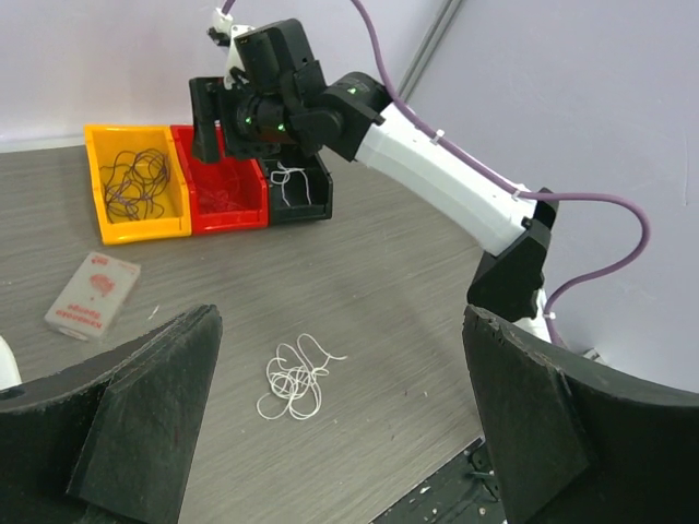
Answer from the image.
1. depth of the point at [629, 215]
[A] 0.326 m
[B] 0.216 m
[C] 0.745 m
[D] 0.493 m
C
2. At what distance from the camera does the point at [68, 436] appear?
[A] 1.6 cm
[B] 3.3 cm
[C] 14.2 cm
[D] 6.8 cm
D
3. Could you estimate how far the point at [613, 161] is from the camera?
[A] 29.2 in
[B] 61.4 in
A
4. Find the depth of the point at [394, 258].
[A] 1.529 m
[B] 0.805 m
B
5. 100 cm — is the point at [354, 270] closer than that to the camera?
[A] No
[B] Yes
B
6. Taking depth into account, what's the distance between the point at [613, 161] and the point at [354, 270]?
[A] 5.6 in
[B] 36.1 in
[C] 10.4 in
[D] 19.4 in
D
